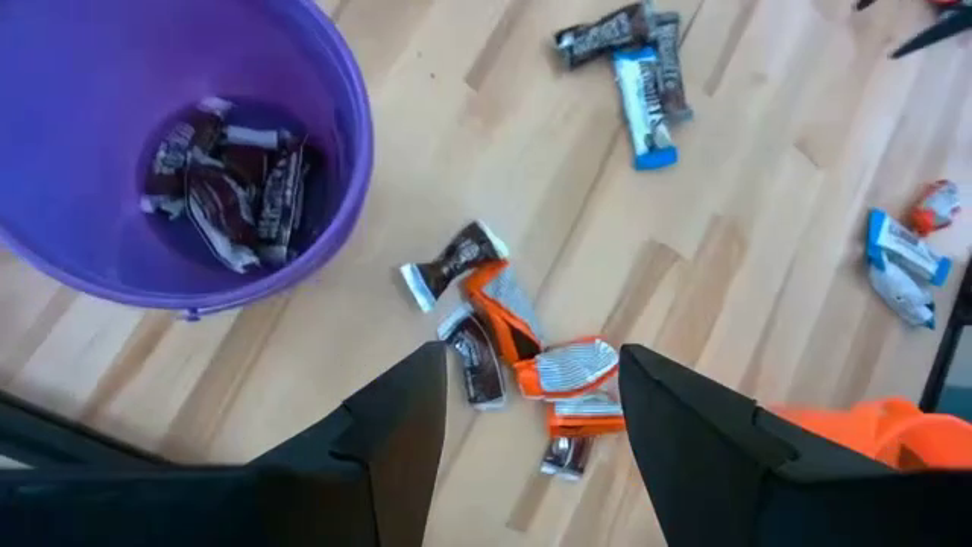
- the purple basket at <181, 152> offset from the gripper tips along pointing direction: 7.3 inches
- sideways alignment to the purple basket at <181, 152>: 7.3 inches to the left
